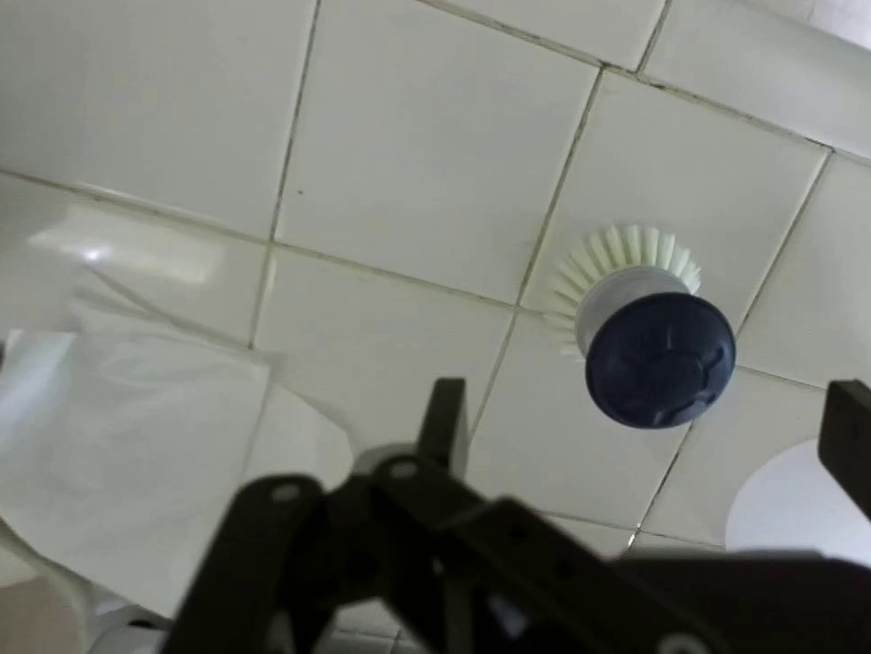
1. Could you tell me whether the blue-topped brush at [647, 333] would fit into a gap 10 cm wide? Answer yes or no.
Yes
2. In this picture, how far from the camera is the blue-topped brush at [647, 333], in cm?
That's 23.9 cm.
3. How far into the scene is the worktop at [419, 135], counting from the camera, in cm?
27.2 cm.
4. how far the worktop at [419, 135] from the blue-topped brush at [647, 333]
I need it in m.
I get 0.123 m.
